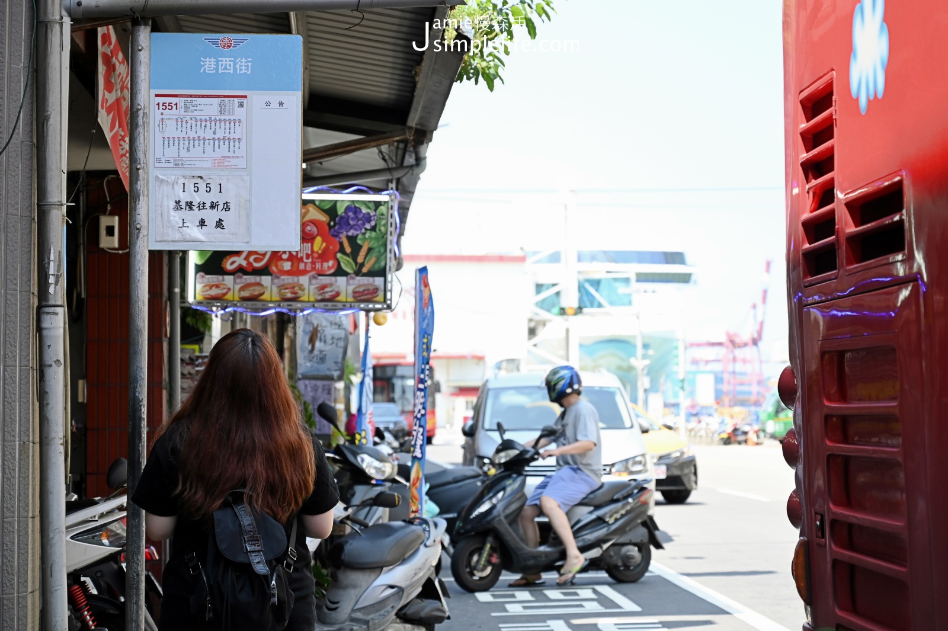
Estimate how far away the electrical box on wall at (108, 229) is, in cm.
698.8
